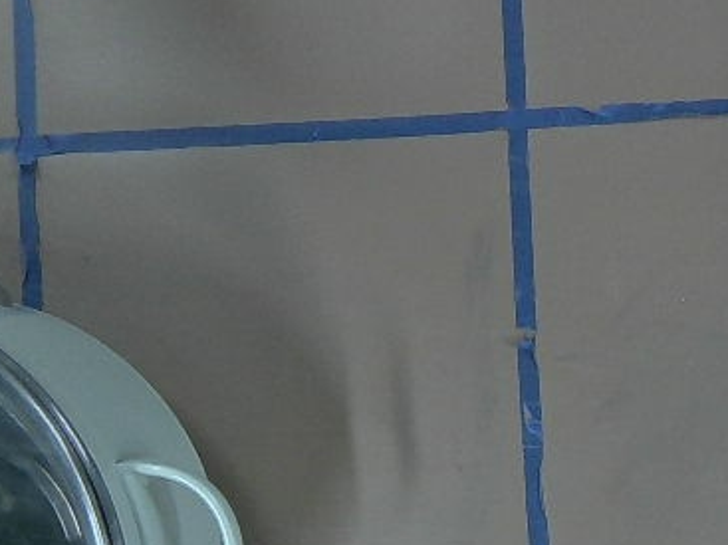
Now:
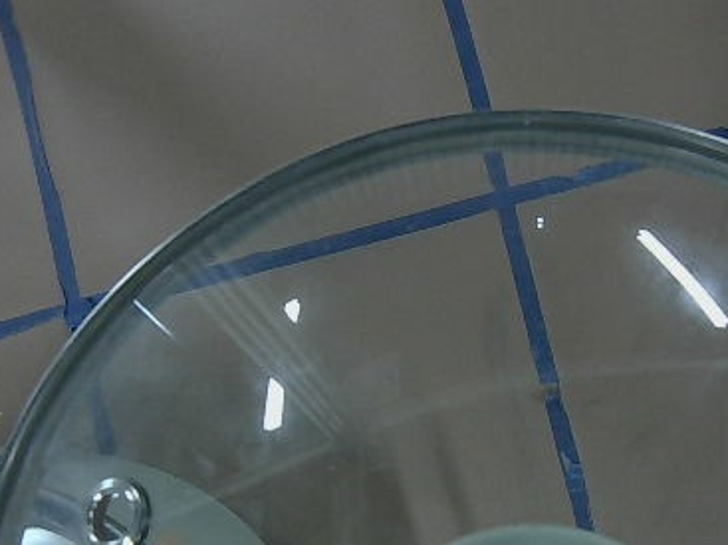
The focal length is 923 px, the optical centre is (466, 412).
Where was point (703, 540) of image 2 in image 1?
[650, 523]
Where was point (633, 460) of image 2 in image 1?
[596, 427]
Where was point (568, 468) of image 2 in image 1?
[526, 422]
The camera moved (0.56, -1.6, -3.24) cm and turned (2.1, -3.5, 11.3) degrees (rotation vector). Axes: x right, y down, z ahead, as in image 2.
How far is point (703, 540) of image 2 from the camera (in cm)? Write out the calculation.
In image 1: (650, 523)
Lens distortion: small
Without the rotation = (650, 523) rotated by (-2.1, 3.5, -11.3) degrees = (732, 515)
Shift in x = 732 - 703 = 29 px
Pixels from centre = 732 - 466 = 266 px
Depth = (focal length · move right - pixels from centre · move ahead) / shift = (923 · 0.56 - 266 · (-3.24)) / 29 = (516.88 - (-861.84)) / 29 = 1378.72 / 29 = 47.5 cm
